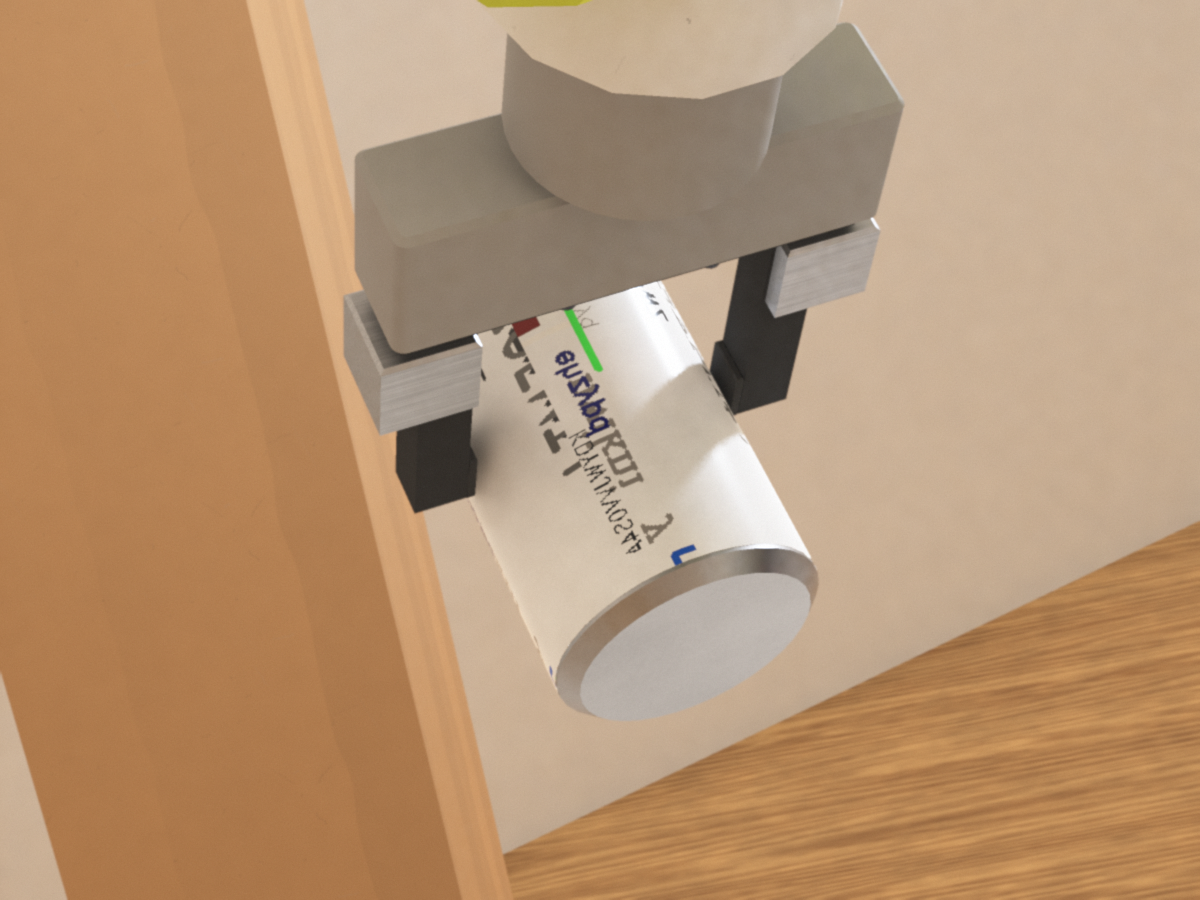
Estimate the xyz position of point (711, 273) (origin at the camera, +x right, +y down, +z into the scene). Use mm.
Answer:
(131, -208, 3111)

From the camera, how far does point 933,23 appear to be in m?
3.228

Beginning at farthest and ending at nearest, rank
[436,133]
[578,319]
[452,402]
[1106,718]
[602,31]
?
1. [1106,718]
2. [578,319]
3. [452,402]
4. [436,133]
5. [602,31]

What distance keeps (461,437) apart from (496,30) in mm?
2347

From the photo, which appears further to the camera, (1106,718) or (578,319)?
(1106,718)

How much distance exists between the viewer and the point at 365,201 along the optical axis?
1.755ft

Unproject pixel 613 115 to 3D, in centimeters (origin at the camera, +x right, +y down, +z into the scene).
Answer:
(0.3, -6.3, 50.1)

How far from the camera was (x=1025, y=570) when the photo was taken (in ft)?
11.359

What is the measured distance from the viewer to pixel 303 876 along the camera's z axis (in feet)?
4.699

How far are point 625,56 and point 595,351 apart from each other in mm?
146

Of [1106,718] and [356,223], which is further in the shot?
[1106,718]

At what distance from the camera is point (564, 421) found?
1.982 feet

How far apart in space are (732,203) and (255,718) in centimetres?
89.4

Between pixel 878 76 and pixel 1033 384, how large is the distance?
114.28 inches

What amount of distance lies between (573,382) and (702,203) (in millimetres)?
93

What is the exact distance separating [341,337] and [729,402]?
768 millimetres

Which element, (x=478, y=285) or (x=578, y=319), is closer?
(x=478, y=285)

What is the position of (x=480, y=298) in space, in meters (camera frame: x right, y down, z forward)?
(-0.025, -0.031, 0.546)

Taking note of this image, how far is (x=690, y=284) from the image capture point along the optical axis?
3.097 metres

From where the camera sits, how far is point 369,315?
566 mm

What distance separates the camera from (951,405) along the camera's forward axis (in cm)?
334.6

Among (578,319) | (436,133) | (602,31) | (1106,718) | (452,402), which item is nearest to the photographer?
(602,31)

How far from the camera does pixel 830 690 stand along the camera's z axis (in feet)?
10.878
